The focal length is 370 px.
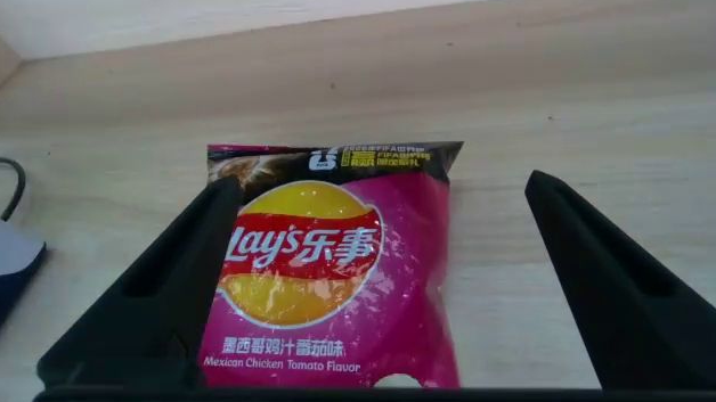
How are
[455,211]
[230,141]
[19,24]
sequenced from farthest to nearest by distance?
1. [19,24]
2. [230,141]
3. [455,211]

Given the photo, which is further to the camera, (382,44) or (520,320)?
(382,44)

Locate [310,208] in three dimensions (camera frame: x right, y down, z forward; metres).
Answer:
(-0.025, 0.004, 0.197)

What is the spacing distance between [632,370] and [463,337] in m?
0.130

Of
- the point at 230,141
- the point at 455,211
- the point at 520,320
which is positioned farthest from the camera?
the point at 230,141

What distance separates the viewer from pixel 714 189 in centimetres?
22.2

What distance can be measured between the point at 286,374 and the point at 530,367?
0.404 ft

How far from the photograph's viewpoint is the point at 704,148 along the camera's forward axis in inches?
9.36

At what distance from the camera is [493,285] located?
215mm

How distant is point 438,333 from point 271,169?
12.9 centimetres

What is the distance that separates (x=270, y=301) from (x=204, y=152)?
0.665ft

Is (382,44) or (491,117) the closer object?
(491,117)

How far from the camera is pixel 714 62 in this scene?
27.4 cm

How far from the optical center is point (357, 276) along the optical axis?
17.2cm

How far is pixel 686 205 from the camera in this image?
0.720 feet

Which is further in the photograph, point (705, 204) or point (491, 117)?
point (491, 117)

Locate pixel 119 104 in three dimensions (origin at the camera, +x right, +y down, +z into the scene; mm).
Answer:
(-257, -104, 398)

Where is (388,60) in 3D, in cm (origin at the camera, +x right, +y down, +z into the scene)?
(2.8, -13.0, 34.4)

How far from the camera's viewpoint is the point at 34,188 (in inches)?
13.71

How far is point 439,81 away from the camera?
0.317 m

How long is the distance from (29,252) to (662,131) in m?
0.461

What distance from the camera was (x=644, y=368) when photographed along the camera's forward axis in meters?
0.075

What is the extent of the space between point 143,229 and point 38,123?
0.248 m
